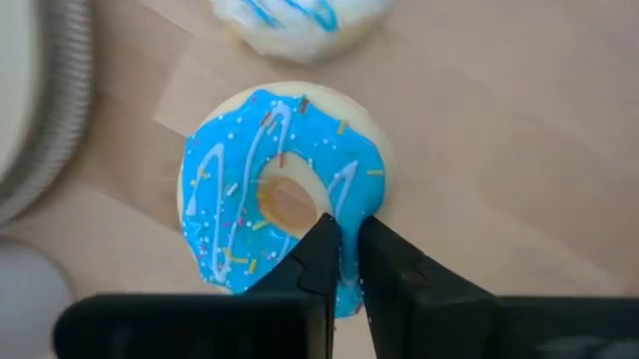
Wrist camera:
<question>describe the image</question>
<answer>A dark gripper is over a blue-iced donut with sprinkles on a light brown wood-look surface, with a white-and-blue item and some pale round objects partly in view at the edges.</answer>
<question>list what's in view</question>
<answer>A blue-iced donut with sprinkles, a white item with blue stripes, a pale ridged round object, another pale rounded object, black gripper fingers and a light brown surface.</answer>
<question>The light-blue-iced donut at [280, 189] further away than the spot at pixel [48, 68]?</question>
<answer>No</answer>
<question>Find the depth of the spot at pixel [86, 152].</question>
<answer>16.7 centimeters</answer>
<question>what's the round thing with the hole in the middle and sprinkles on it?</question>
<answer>It's a donut, or a toy one, with blue icing.</answer>
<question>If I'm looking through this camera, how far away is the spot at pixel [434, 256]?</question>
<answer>17.0 centimeters</answer>
